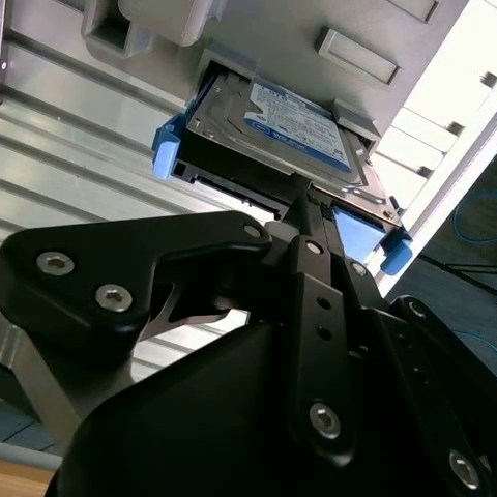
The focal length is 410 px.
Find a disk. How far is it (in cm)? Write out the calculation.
Pixel: (281, 124)
Edge pixels: (206, 95), (376, 175)
Size in the image = √((376 − 206)² + (175 − 95)²) = 188 px
True size ≈ 9.6 cm
Depth = focal length × true size ÷ size in the image = 410 × 9.6 ÷ 188 = 20.9 cm
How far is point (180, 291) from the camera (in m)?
0.10
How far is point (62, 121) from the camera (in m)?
0.31
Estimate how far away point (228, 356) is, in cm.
7.8
